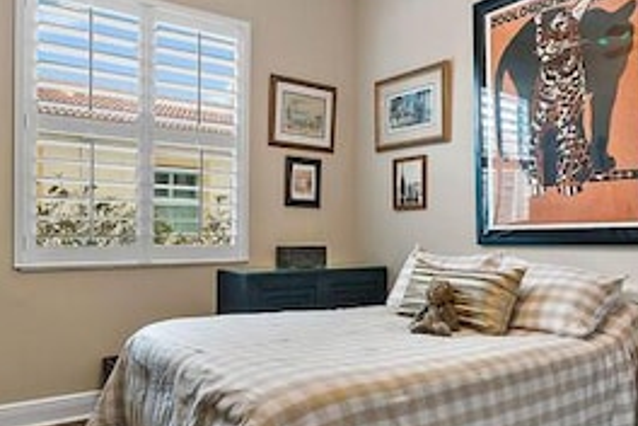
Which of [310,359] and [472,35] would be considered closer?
[310,359]

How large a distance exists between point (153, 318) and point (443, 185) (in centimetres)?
200

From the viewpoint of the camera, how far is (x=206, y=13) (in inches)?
154

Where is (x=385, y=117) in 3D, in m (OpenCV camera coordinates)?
(0.49, -0.68, 4.31)

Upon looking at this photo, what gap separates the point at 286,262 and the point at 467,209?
4.20 feet

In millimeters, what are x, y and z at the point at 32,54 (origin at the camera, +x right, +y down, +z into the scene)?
(-1549, -858, 3364)

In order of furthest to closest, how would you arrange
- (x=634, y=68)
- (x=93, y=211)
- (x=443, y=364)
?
1. (x=93, y=211)
2. (x=634, y=68)
3. (x=443, y=364)

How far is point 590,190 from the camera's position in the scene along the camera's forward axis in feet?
9.79

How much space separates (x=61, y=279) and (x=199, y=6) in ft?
6.20

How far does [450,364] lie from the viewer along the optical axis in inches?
77.7

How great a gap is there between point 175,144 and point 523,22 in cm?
219

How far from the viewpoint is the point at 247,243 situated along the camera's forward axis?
4082 millimetres

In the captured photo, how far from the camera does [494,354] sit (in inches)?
83.1

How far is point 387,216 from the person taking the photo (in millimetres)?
4286

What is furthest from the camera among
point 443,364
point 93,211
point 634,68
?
point 93,211

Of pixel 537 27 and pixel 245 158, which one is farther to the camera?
pixel 245 158

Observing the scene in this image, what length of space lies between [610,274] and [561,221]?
37 cm

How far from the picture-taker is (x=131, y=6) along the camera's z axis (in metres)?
3.65

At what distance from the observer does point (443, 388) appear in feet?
6.12

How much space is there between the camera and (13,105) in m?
3.32

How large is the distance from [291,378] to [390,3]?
332 cm

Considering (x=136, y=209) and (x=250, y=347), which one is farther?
(x=136, y=209)

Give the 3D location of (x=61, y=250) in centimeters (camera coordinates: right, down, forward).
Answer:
(-143, 21, 343)
